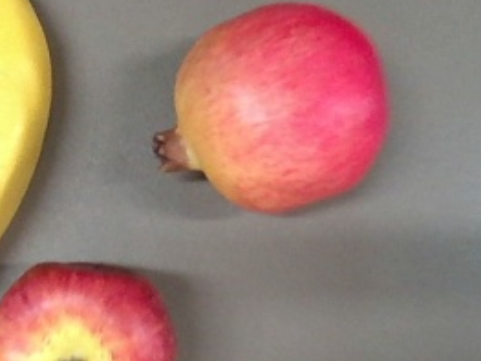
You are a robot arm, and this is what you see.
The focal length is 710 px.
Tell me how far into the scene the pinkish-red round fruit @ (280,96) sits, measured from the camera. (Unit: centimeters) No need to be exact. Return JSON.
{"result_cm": 23}
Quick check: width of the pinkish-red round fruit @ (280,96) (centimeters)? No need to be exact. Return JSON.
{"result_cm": 7}
